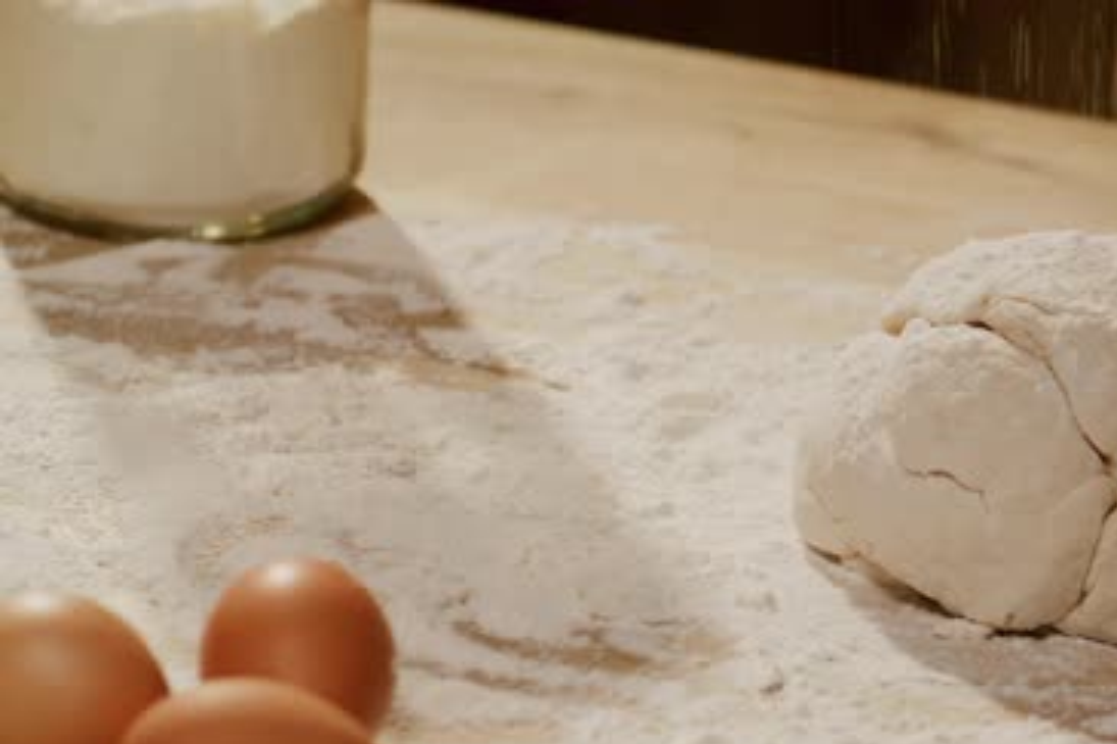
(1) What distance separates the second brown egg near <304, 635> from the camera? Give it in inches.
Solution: 31.5
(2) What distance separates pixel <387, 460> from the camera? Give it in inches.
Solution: 38.0
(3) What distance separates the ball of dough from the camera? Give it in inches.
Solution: 35.2
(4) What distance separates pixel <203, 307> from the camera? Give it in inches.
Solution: 41.4
